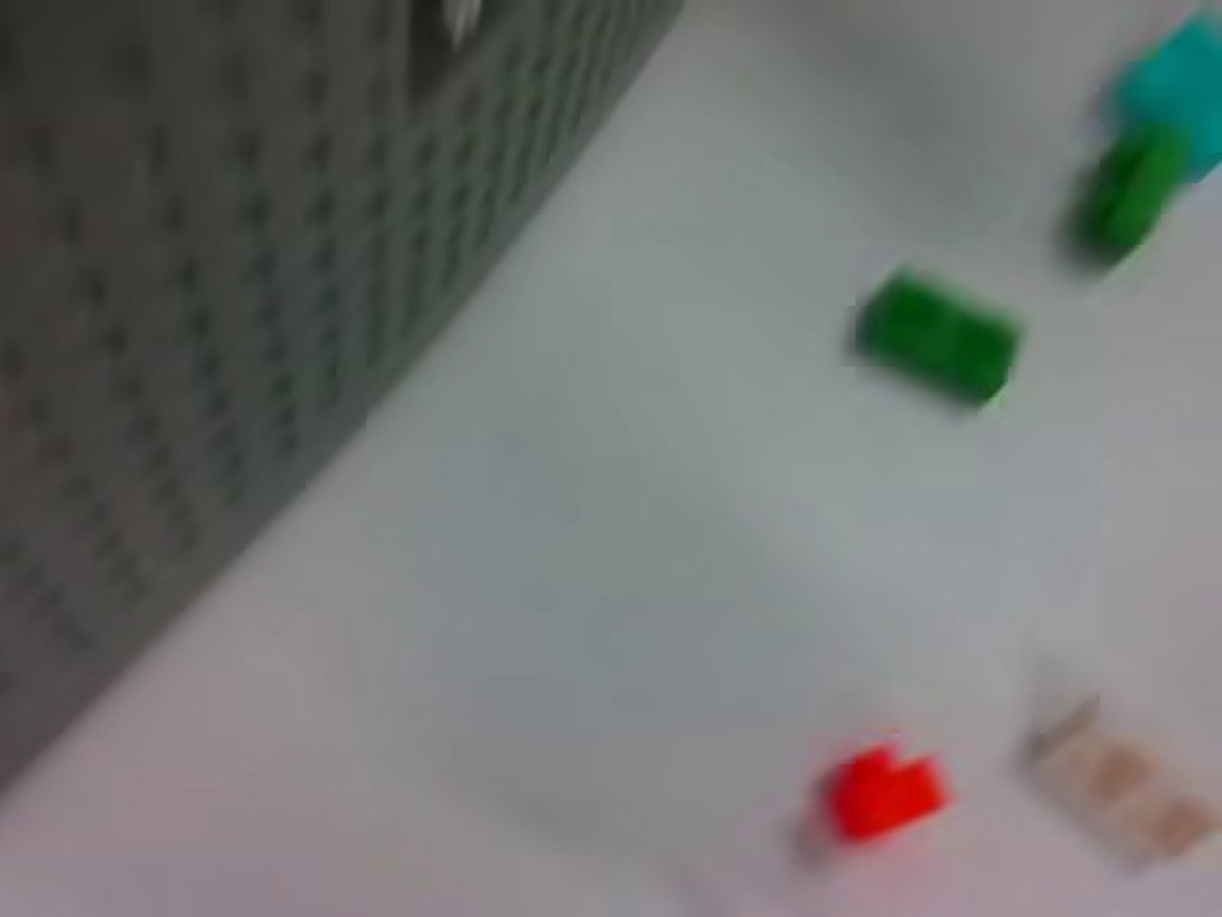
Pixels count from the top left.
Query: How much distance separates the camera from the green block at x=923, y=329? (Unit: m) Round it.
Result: 0.25m.
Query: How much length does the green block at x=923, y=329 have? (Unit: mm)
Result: around 33mm
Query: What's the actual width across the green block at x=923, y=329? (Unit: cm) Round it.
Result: The green block at x=923, y=329: about 2cm.
